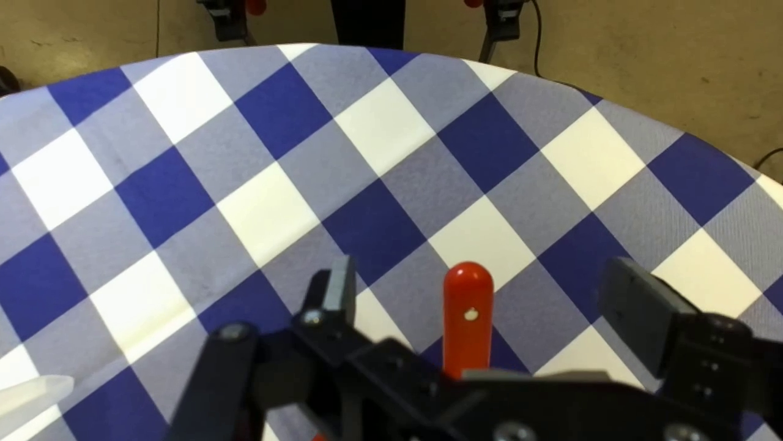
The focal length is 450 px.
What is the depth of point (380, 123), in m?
0.255
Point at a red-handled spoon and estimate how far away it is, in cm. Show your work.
Pixel: (468, 324)
Edge pixels: (443, 319), (492, 320)
Apparent size = √((492 − 443)² + (320 − 319)²) = 49 px
True size ≈ 1.7 cm
Distance = focal length × true size / apparent size = 450 × 1.7 / 49 = 15.6 cm
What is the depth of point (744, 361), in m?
0.095
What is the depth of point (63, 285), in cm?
24.2
